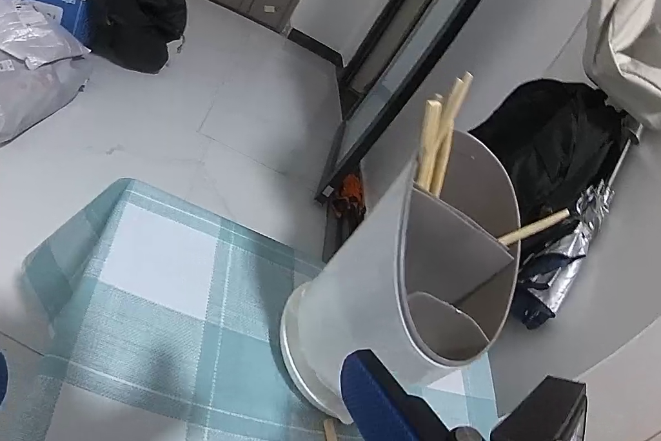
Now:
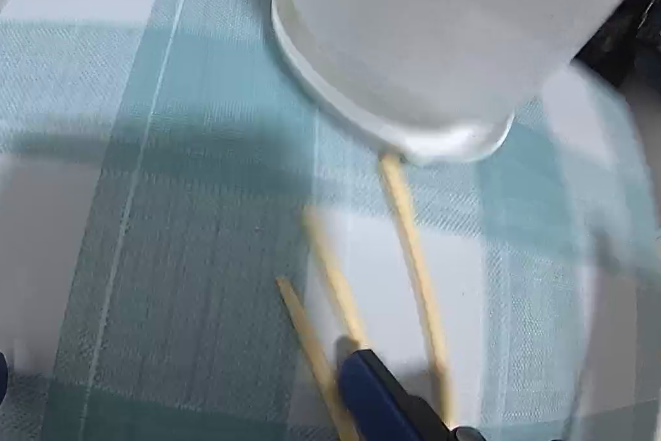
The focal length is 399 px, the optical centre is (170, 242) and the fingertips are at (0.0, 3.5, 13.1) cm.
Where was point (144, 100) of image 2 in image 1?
[208, 378]
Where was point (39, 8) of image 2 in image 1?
[127, 278]
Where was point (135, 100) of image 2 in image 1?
[203, 377]
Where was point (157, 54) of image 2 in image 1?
[213, 344]
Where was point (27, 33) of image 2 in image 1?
[123, 300]
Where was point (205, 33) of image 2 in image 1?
[238, 329]
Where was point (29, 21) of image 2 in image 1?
[123, 289]
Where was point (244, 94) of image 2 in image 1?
[259, 379]
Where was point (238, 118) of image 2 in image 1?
[256, 395]
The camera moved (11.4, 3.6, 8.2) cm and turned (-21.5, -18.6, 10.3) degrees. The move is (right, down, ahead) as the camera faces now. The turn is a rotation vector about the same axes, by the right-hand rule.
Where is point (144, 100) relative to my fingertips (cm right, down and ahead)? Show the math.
In image 1: (208, 378)
Lens distortion: small
Corrected for the turn = (208, 378) rotated by (21.5, 18.6, -10.3) degrees = (355, 207)
Disparity in x = 355 - 144 = 211 px
Pixels from centre = 355 - 170 = 185 px
Depth = (focal length · move right - pixels from centre · move ahead) / disparity = (399 · 11.4 - 185 · 8.2) / 211 = (4548.6 - 1517) / 211 = 3031.6 / 211 = 14.4 cm
Right of the camera ≈ -1.0 cm
Down from the camera ≈ -5.4 cm
From the fingertips = (right, down, depth) - fingertips = (-1.0, -5.4, 14.4) - (0.0, 3.5, 13.1) = (-1.0, -8.9, 1.3) cm
Between the fingers? no
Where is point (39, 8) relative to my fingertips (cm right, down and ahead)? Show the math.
In image 1: (127, 278)
Lens distortion: too large to triangulate
Depth ≈ 15.9 cm
Right of the camera ≈ -6.3 cm
Down from the camera ≈ -11.1 cm
From the fingertips = (right, down, depth) - fingertips = (-6.3, -11.1, 15.9) - (0.0, 3.5, 13.1) = (-6.3, -14.6, 2.8) cm
Between the fingers? no
